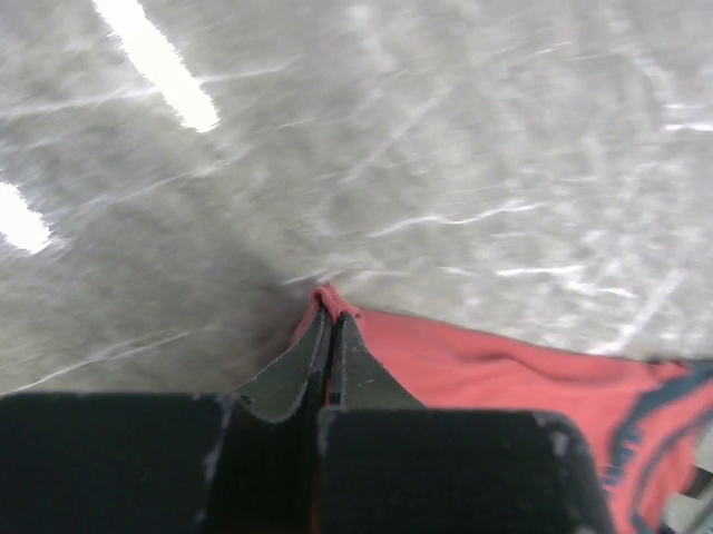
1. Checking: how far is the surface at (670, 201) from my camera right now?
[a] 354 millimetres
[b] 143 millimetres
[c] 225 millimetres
[a] 354 millimetres
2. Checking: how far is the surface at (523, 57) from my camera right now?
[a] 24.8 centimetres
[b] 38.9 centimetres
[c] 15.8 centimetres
[a] 24.8 centimetres
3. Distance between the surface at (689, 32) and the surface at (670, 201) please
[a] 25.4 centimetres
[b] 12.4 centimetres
[b] 12.4 centimetres
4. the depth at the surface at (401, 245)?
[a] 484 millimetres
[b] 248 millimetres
[b] 248 millimetres
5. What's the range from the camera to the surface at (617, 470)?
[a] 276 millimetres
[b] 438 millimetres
[b] 438 millimetres
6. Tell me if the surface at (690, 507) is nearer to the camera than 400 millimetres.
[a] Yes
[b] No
[b] No
